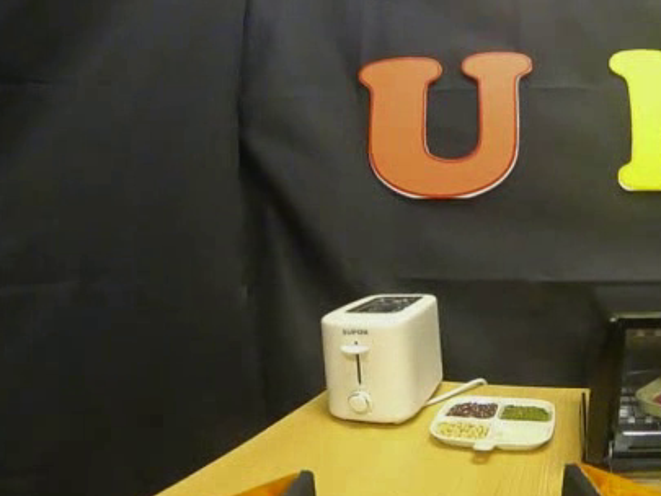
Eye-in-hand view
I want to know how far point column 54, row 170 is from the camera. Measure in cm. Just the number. 71.2
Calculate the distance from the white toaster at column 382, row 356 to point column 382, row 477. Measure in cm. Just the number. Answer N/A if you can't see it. 17.2
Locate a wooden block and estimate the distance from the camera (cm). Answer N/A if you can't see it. N/A
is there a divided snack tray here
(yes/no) Yes
